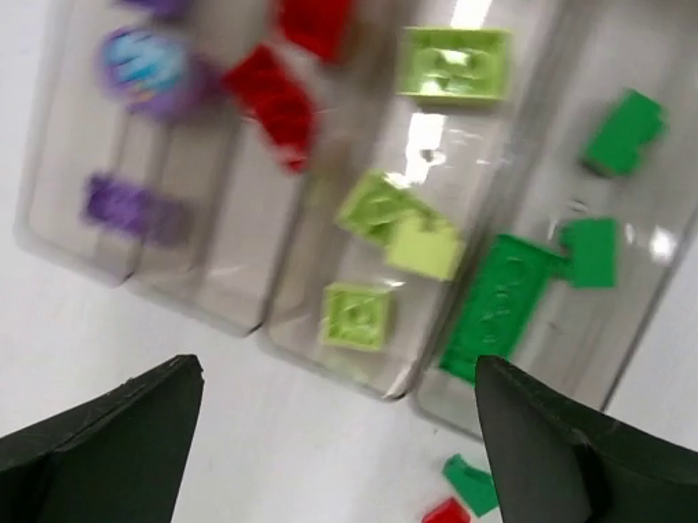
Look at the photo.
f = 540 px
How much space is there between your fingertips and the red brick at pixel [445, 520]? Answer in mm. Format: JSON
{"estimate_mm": 198}
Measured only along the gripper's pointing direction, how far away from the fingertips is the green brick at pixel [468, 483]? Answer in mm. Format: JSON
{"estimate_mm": 30}
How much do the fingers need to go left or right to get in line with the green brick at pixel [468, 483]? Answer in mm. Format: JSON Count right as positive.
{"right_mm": 69}
